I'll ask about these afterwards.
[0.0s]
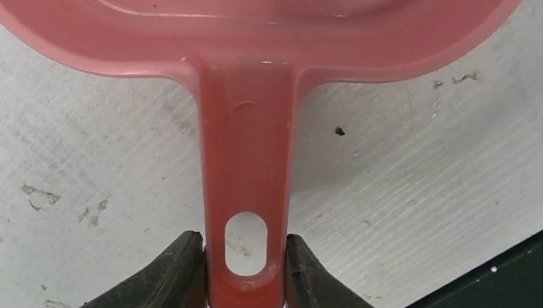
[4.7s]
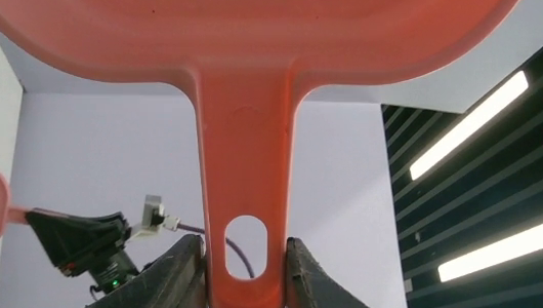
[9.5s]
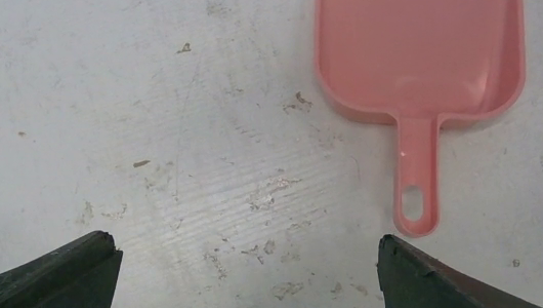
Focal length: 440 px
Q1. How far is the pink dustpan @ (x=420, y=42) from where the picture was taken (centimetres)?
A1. 33.3 centimetres

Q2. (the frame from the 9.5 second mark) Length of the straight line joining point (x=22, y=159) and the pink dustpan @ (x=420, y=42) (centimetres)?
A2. 31.0 centimetres

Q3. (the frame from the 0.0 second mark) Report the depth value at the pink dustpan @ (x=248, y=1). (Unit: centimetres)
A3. 13.3 centimetres

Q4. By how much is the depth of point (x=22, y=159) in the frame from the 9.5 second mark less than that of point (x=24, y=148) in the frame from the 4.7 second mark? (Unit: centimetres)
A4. 69.0 centimetres

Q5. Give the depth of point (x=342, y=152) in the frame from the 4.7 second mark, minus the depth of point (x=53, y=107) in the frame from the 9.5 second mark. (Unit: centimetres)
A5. 84.1 centimetres

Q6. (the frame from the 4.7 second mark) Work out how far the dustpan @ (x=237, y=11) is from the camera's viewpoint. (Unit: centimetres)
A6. 12.9 centimetres

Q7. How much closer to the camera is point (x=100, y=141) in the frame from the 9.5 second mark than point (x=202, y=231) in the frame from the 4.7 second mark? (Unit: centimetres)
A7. 65.5 centimetres

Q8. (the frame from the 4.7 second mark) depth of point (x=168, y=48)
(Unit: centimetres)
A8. 12.0 centimetres

